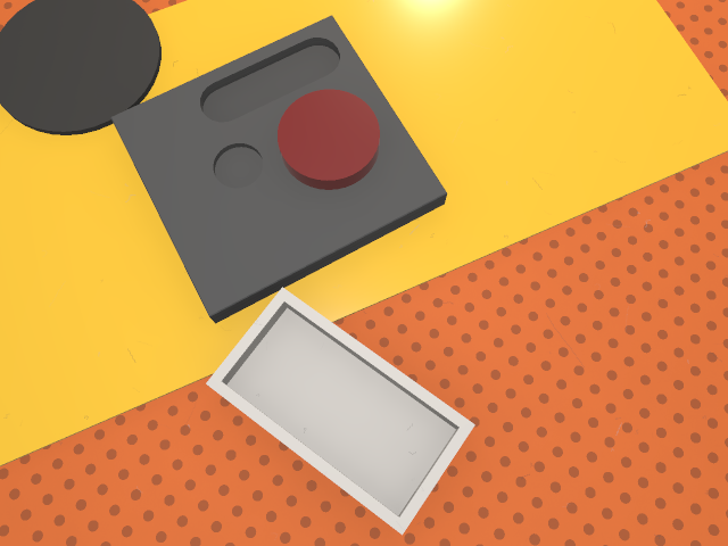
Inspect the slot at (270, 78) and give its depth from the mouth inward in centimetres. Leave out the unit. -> 0.7
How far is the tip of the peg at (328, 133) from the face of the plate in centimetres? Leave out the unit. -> 1.1
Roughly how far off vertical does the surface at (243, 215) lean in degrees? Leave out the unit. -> 90
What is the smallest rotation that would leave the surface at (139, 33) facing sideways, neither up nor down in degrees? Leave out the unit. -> 90
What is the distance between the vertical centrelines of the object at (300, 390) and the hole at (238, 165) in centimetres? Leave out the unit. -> 13.3
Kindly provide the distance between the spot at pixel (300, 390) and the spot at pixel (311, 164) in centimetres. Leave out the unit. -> 11.1
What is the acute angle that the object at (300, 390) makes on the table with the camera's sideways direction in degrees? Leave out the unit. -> 36
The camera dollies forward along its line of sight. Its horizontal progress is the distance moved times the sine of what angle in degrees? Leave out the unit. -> 18
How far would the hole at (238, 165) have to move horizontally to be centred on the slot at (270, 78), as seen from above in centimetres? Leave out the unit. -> 5.4
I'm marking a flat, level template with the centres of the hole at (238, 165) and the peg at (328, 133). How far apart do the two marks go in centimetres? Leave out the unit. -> 4.9
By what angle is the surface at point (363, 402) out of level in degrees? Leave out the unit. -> 0
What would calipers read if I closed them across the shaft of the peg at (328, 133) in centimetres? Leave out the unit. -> 5.2
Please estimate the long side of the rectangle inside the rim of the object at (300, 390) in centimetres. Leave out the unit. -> 10.0
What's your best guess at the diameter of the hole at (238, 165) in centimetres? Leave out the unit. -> 2.6
